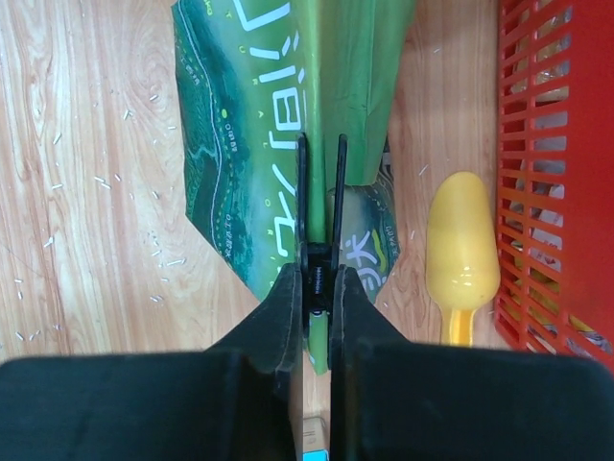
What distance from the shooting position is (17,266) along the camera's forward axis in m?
0.343

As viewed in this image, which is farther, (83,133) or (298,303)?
(83,133)

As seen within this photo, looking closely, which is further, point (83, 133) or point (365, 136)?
point (83, 133)

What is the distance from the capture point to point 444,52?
13.31 inches

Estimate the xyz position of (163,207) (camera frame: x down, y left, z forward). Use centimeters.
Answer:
(-1.9, 11.9, 34.4)

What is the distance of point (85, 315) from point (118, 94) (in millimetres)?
186

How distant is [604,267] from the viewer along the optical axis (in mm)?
213

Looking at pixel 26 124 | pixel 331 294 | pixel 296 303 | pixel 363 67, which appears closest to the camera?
pixel 296 303

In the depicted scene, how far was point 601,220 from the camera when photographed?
0.215 m

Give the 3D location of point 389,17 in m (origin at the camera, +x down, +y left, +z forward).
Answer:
(-0.092, -0.035, 0.175)

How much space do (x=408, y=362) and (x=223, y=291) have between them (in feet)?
1.103

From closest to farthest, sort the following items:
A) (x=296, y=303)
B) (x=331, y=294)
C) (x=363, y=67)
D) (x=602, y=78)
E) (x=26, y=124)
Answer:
(x=296, y=303)
(x=331, y=294)
(x=363, y=67)
(x=602, y=78)
(x=26, y=124)

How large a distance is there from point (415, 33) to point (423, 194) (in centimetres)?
13.3

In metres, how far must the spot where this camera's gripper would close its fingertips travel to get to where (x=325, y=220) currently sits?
0.023

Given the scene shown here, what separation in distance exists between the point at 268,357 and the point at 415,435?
4.5cm

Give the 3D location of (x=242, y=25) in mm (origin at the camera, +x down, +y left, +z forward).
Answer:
(-84, 27, 169)

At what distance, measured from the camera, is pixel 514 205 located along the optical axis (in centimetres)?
32.0

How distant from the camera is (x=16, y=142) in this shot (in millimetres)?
328

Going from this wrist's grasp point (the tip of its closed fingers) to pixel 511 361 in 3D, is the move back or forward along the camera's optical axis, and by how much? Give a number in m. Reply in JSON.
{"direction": "back", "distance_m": 0.116}

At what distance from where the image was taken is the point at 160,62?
0.325 m

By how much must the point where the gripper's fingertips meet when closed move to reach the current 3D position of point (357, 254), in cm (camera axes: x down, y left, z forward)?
(-0.5, -2.9, 6.5)

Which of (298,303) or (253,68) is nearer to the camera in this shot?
(298,303)

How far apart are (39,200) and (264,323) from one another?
0.322m

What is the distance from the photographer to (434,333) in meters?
0.379

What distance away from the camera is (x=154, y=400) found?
1.29 inches

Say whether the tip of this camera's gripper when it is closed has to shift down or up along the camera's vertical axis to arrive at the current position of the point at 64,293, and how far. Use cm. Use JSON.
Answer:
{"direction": "down", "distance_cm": 3.6}

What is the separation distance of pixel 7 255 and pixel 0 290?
3.0cm
